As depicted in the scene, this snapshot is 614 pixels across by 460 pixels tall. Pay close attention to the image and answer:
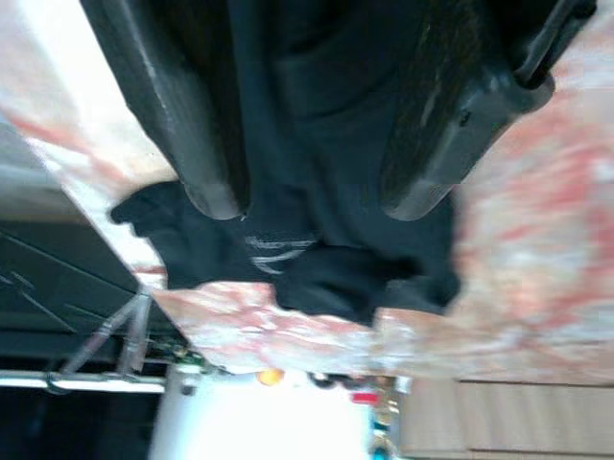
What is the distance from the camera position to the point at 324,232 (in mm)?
262

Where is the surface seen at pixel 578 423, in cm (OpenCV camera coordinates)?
(67.6, 46.0, 95.2)

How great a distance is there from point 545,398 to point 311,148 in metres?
1.10

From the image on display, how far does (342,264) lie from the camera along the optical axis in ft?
0.97

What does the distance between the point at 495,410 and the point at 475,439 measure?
89 mm

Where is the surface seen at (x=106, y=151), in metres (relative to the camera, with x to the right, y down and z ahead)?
(-0.111, -0.048, 0.210)

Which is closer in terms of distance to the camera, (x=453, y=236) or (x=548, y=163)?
(x=548, y=163)

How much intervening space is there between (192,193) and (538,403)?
3.816 feet

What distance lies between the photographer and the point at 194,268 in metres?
0.33

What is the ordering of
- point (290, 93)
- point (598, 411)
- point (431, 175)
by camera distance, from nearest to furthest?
point (431, 175), point (290, 93), point (598, 411)

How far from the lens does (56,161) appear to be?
0.22m

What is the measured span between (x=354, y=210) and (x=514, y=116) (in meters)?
0.18

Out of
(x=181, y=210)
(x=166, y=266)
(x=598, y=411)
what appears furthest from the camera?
(x=598, y=411)

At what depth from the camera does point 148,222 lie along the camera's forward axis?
26.6 cm

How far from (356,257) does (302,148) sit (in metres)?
0.12

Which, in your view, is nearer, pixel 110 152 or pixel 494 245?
pixel 110 152

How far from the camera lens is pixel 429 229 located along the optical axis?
257 mm

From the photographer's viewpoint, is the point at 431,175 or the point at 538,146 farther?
the point at 538,146

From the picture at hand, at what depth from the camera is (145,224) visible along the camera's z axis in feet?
0.88

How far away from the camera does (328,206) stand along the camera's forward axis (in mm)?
236

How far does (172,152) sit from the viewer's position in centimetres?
6.6

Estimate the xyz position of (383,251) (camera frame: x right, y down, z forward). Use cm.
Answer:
(5.6, 0.9, 28.3)
